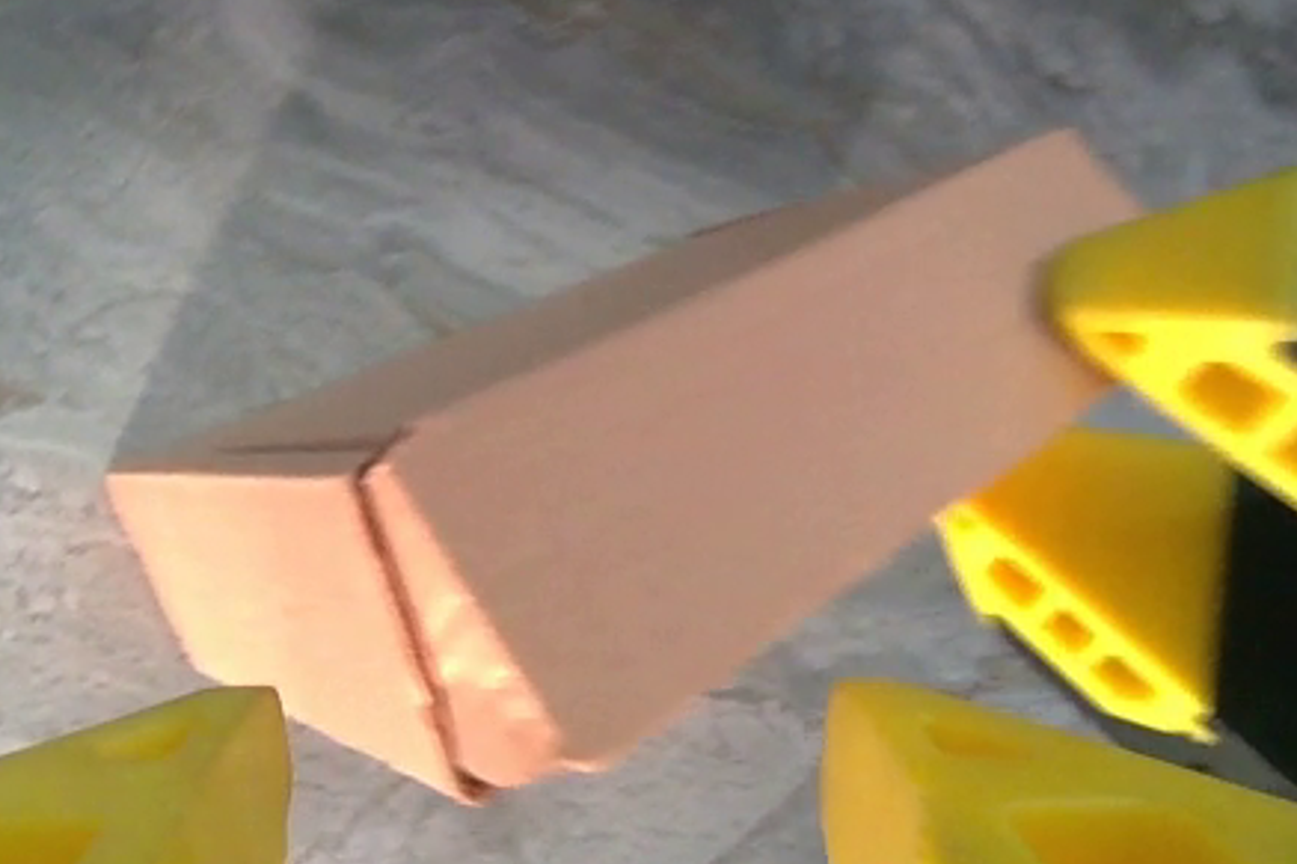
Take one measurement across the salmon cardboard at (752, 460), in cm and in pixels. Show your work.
True size ~ 14.9 cm
Edges: (208, 674), (1054, 342)
Size in the image = sqrt((1054 - 208)**2 + (674 - 342)**2) = 909 px
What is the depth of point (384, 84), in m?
0.24
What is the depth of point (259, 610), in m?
0.17
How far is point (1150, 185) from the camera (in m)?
0.42
